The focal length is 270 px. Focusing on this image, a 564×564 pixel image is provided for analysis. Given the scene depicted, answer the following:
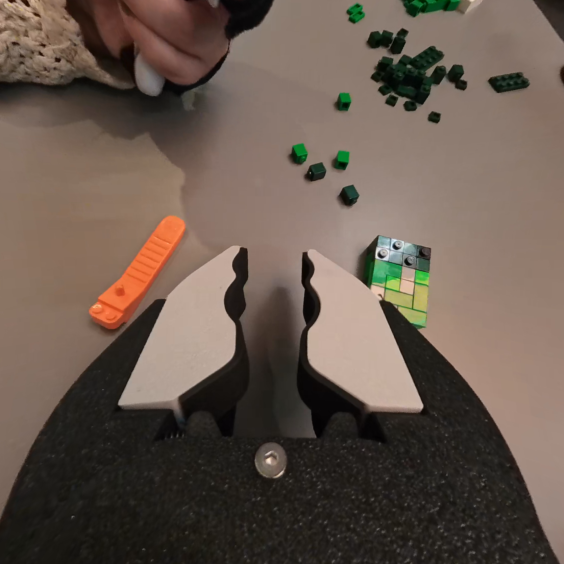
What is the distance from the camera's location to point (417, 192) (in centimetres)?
19.7

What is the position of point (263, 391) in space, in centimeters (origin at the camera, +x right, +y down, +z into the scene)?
(-1.0, 5.8, 14.7)

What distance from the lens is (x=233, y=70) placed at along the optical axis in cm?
21.7

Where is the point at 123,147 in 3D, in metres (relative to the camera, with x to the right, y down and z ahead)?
(-0.111, -0.095, 0.184)

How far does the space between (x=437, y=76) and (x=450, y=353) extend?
22.8 centimetres

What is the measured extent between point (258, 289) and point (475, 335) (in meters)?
0.133

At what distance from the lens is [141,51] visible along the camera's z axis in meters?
0.136

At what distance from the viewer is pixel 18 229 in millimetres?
159

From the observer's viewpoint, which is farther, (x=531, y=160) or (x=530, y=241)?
(x=531, y=160)

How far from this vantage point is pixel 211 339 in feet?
0.258

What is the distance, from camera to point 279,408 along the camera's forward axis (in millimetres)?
145

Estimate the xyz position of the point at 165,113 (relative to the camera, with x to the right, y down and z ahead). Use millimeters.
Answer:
(-88, -127, 197)

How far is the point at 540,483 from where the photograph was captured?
0.146 m

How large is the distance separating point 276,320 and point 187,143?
14.2 centimetres

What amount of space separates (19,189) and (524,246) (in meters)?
0.337

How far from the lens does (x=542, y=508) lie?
0.143m

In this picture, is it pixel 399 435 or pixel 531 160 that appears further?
pixel 531 160

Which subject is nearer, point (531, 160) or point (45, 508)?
point (45, 508)

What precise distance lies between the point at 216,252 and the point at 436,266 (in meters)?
0.142

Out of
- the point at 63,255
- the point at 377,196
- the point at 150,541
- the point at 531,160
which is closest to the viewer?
the point at 150,541

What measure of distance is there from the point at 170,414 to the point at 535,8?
0.489m

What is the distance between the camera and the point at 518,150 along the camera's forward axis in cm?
21.9

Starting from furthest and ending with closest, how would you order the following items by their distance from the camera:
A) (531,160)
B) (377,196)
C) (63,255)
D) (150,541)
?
1. (531,160)
2. (377,196)
3. (63,255)
4. (150,541)
